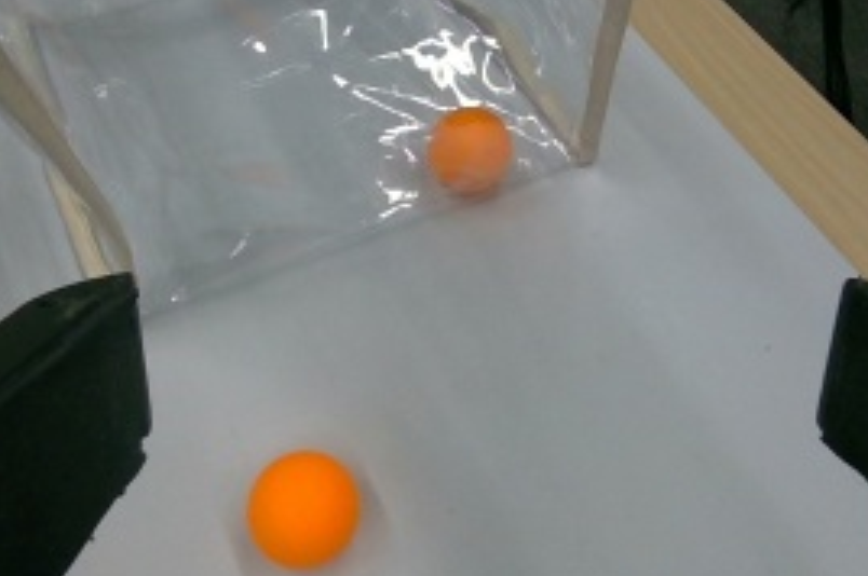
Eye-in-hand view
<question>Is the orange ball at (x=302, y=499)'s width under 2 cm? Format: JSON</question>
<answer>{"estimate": false}</answer>
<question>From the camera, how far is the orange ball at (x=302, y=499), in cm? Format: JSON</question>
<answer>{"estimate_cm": 23.6}</answer>
